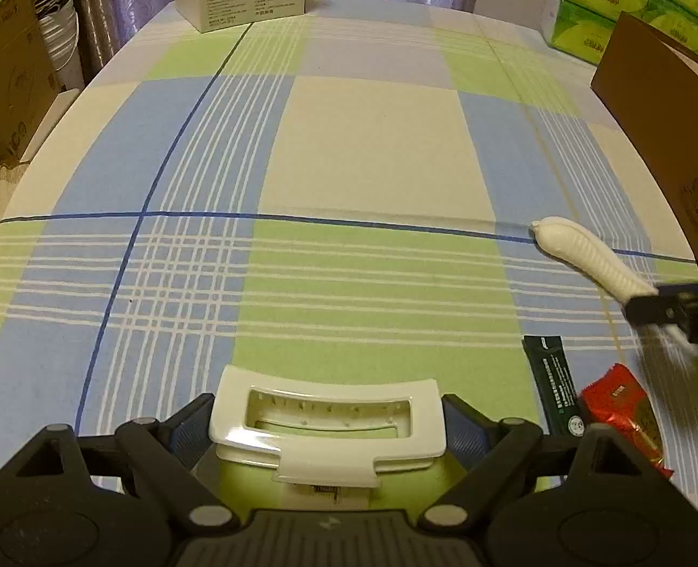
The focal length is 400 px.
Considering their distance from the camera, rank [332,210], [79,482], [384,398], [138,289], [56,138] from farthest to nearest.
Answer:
[56,138]
[332,210]
[138,289]
[384,398]
[79,482]

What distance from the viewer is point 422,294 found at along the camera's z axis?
0.682ft

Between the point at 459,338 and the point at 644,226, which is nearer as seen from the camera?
the point at 459,338

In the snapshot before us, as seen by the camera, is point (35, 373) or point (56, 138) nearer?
point (35, 373)

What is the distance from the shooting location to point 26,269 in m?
0.192

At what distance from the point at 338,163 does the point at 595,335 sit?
194mm

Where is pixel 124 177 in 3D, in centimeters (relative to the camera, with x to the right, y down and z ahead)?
(-15.2, -7.5, 23.8)

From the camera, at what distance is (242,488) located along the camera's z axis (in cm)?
14.3

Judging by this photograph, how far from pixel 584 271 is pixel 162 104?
34.2 cm

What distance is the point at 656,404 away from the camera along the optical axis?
181 mm

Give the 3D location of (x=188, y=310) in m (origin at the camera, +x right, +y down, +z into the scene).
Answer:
(-0.080, 0.013, 0.189)

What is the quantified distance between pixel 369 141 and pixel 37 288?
0.783 feet

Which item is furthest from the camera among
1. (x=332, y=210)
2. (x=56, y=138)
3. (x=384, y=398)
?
(x=56, y=138)

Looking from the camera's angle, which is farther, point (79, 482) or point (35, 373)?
point (35, 373)

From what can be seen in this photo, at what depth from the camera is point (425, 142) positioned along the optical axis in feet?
0.920

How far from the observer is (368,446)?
4.99 inches

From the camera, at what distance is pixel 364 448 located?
126 mm

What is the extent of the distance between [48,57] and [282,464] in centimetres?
133.1

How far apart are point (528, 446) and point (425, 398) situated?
0.189ft

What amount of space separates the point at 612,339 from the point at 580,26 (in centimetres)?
49.3

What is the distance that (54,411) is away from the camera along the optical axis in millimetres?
149

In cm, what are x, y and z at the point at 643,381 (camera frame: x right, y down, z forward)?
(17.8, 5.6, 18.9)

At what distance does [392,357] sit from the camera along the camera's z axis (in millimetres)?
186
